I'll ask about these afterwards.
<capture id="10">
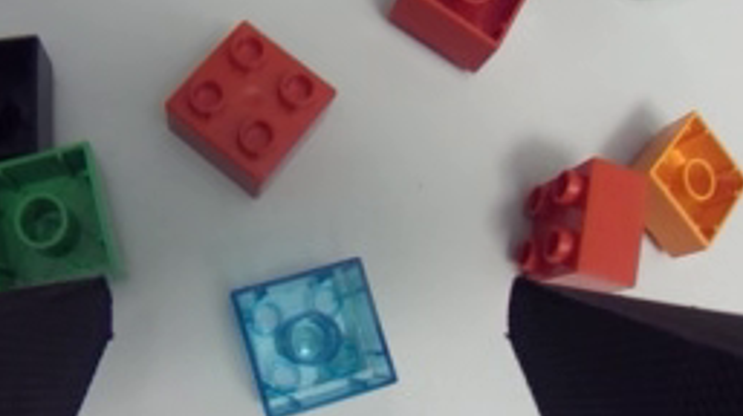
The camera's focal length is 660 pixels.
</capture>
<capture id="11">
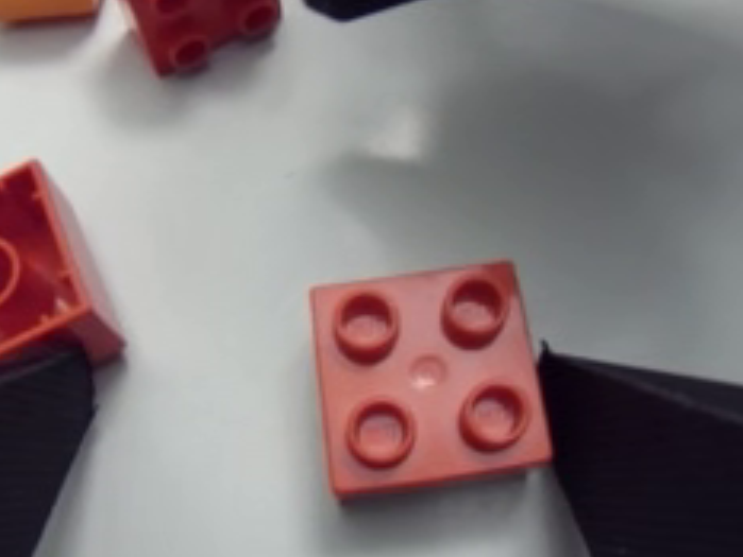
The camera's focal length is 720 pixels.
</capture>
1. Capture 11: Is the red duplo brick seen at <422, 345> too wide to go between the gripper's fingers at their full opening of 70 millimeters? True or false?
False.
